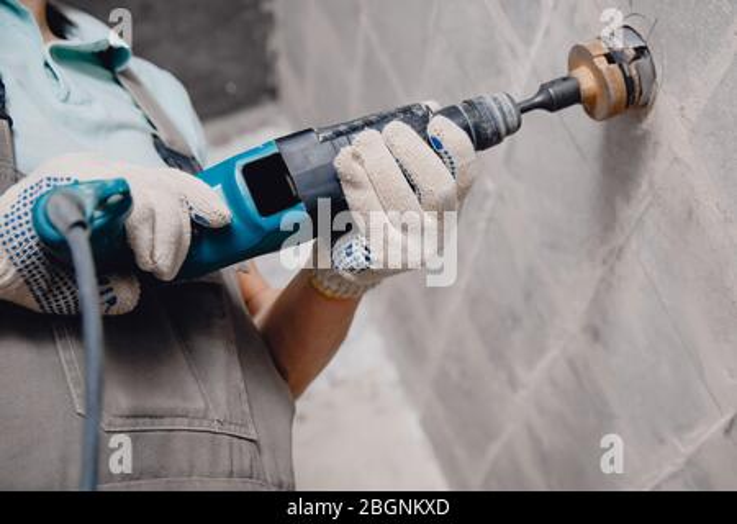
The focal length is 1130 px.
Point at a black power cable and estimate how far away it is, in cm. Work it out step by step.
Position in the image: (90, 321)
Endpoints: (71, 190), (94, 488)
Span in pixels = √((94 − 71)² + (488 − 190)²) = 299 px
True span ≈ 20.9 cm
Depth = focal length × true span ÷ span in pixels = 1130 × 20.9 ÷ 299 = 79.0 cm
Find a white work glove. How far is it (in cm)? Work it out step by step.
Position in the image: (392, 195)
Endpoints: (333, 297), (449, 120)
Span in pixels = √((449 − 333)² + (297 − 120)²) = 212 px
True span ≈ 17.3 cm
Depth = focal length × true span ÷ span in pixels = 1130 × 17.3 ÷ 212 = 92.2 cm
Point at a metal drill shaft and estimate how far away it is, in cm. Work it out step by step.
Position in the image: (554, 95)
Endpoints: (519, 108), (580, 87)
Span in pixels = √((580 − 519)² + (108 − 87)²) = 65 px
True span ≈ 5.4 cm
Depth = focal length × true span ÷ span in pixels = 1130 × 5.4 ÷ 65 = 93.9 cm
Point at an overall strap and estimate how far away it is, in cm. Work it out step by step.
Position in the image: (161, 125)
Endpoints: (123, 71), (194, 174)
Span in pixels = √((194 − 123)² + (174 − 71)²) = 125 px
True span ≈ 12.7 cm
Depth = focal length × true span ÷ span in pixels = 1130 × 12.7 ÷ 125 = 114.8 cm
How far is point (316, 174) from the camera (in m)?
0.939
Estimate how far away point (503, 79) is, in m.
1.118
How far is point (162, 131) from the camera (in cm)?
114.7
